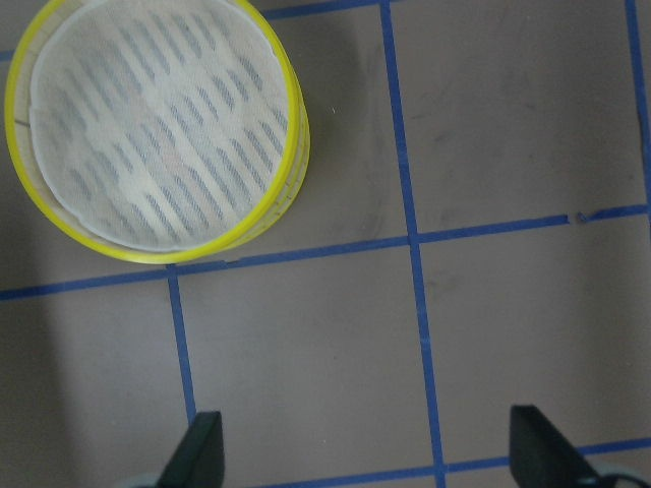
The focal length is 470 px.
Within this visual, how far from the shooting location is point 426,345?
0.474 m

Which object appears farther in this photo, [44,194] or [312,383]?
[312,383]

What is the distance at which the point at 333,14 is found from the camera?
0.457 m

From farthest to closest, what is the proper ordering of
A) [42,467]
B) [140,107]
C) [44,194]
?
[42,467] → [140,107] → [44,194]

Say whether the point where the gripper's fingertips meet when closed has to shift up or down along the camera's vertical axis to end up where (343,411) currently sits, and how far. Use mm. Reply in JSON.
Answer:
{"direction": "down", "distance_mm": 114}

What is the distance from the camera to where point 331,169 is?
0.465 metres

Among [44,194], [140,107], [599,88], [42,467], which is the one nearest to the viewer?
[44,194]

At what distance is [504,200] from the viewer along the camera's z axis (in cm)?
46.5

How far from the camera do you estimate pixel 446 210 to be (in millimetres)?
466

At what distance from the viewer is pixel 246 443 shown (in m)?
0.483

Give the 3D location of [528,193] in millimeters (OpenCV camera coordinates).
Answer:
(194, -47, 464)

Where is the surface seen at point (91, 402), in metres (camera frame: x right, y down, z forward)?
(-0.248, 0.166, 0.482)

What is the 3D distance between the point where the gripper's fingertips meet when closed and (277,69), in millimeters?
292

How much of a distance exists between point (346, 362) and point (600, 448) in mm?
276

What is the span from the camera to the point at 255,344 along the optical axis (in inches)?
18.76

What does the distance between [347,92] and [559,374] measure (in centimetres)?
35.5

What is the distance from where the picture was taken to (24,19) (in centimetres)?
45.7

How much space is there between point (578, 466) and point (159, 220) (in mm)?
344

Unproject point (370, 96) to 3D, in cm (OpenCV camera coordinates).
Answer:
(3.8, -14.2, 46.1)

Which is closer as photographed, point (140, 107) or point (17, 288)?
point (140, 107)

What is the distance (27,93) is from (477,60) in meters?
0.391

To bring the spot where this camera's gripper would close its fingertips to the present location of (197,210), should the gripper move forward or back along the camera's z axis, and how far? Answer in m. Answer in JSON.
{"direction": "forward", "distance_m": 0.221}

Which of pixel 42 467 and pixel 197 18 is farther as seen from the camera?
pixel 42 467

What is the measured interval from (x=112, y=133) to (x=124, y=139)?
1.1 cm

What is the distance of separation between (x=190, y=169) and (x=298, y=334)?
0.648 ft

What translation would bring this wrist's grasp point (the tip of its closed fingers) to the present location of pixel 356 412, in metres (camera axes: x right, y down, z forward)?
(0.014, 0.115, 0.319)

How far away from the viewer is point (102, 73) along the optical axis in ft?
1.232
